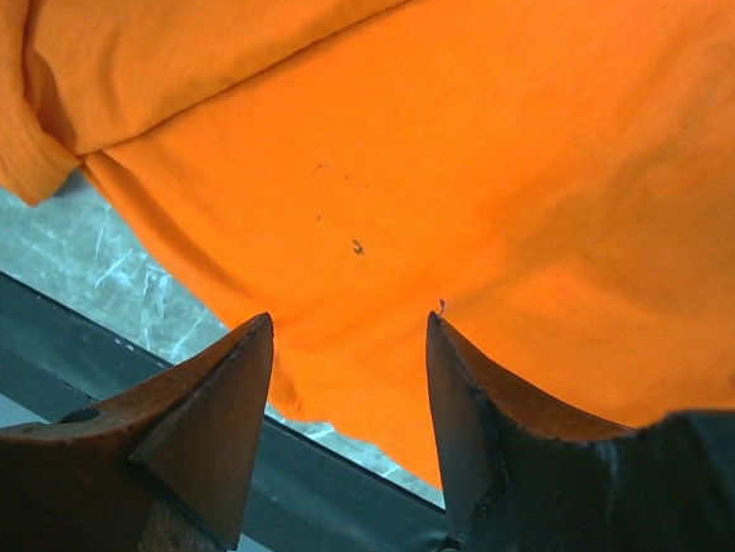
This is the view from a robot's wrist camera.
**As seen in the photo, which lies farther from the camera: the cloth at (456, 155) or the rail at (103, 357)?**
The rail.

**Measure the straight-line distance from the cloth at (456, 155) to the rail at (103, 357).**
About 0.296 meters.

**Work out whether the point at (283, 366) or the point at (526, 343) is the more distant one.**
The point at (283, 366).

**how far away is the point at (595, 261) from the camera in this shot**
About 0.220 meters.

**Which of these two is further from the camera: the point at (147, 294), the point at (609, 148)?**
The point at (147, 294).

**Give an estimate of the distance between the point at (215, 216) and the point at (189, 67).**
About 0.083 meters.

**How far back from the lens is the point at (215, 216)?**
About 0.283 meters.

